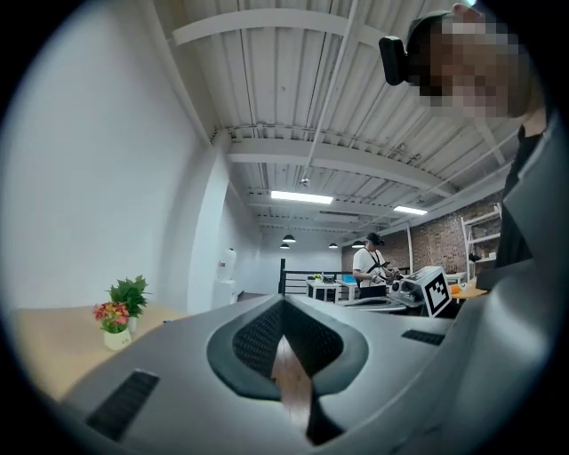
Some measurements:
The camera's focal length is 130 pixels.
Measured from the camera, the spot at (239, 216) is 4.07 m away.
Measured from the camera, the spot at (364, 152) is 2.32 m away.
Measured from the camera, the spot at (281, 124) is 1.98 m away.
